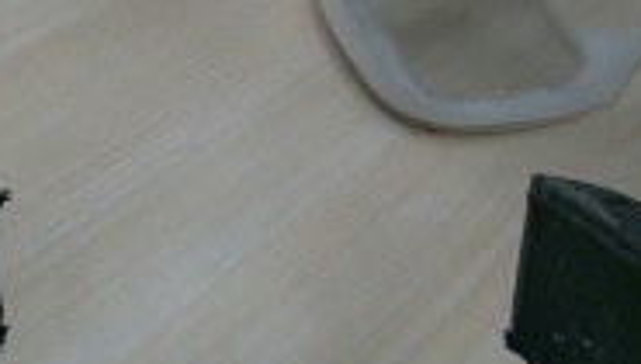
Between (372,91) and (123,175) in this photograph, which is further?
(372,91)

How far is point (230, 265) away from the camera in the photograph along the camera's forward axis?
0.14 m

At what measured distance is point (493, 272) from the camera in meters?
0.16

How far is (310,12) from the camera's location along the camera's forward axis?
0.20 metres

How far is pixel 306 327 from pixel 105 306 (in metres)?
0.04

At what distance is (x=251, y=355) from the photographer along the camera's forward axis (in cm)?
13.5

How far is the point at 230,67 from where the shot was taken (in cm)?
17.9

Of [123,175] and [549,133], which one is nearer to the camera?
[123,175]

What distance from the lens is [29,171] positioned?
0.15 meters

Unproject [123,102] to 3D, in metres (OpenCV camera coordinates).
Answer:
(-0.045, -0.018, 0.167)

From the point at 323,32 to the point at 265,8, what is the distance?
0.02 m

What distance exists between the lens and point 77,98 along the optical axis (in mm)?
165

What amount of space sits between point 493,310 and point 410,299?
16mm

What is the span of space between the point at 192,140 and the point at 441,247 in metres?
0.06

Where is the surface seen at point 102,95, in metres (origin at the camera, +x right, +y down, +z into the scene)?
(-0.050, -0.020, 0.167)

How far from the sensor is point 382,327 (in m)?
0.14

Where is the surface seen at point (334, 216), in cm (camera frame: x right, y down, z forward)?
(0.2, 0.7, 15.7)

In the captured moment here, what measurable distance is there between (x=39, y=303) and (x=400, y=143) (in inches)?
3.36

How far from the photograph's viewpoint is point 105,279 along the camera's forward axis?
13.8cm

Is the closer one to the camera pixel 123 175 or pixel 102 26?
pixel 123 175

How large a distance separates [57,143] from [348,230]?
0.06 meters
